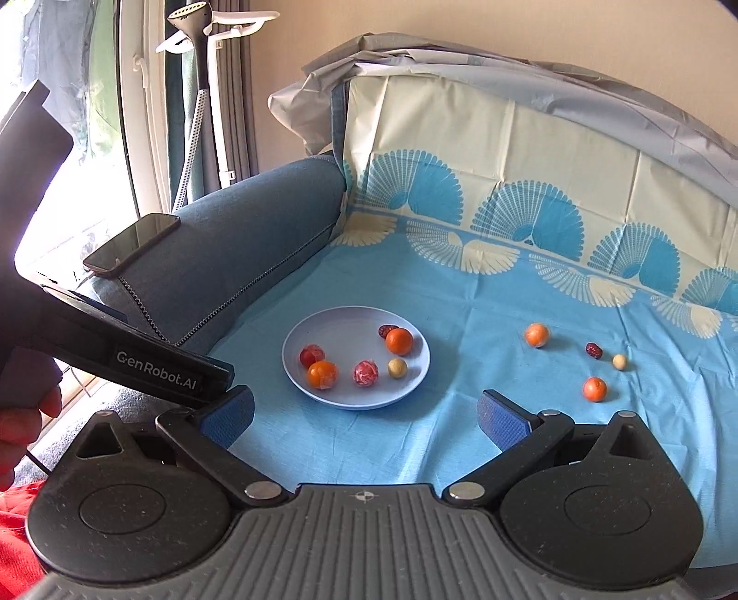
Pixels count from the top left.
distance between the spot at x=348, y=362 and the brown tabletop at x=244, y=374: not found
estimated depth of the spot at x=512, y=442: 9.9 cm
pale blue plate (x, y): x=323, y=331
